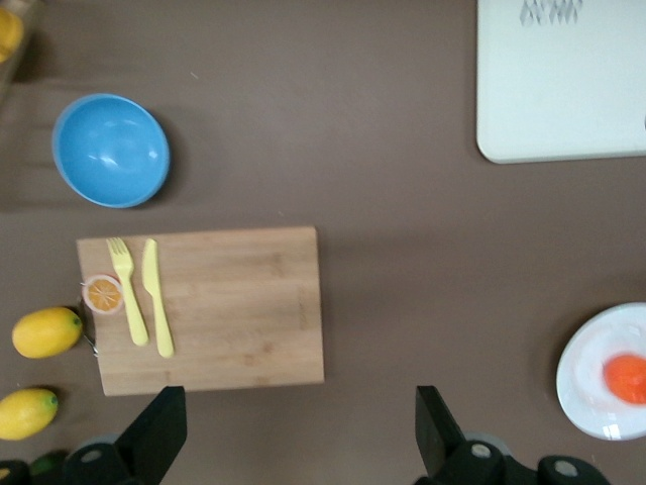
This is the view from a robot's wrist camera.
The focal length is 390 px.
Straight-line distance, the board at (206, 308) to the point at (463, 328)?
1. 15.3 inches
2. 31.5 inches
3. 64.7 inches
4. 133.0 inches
1
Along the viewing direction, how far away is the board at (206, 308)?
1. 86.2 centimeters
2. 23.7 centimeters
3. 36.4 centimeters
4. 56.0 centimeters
4
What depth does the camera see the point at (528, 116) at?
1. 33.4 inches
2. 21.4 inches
2
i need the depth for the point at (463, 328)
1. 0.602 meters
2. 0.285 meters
1
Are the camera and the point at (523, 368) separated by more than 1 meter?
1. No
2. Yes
1
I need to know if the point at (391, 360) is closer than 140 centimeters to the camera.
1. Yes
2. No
1
